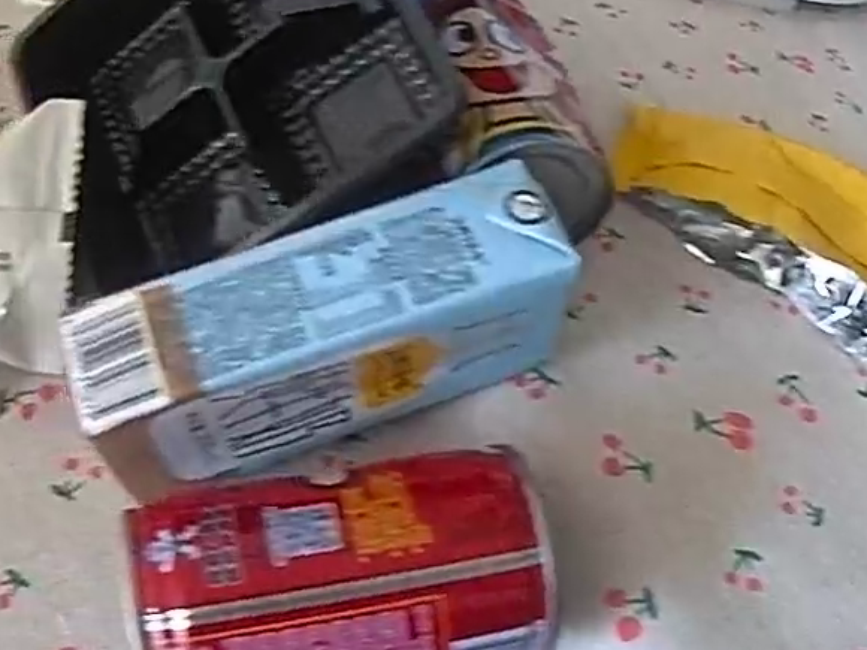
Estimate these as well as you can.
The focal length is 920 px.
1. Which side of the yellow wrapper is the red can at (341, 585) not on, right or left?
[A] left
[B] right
B
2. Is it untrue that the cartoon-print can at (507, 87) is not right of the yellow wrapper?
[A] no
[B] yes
A
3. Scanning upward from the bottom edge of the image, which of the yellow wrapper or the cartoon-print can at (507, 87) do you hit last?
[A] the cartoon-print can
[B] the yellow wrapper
A
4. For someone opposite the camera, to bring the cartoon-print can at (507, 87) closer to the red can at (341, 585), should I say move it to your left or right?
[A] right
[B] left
A
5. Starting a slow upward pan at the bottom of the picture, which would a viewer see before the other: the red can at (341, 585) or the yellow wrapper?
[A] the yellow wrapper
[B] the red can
B
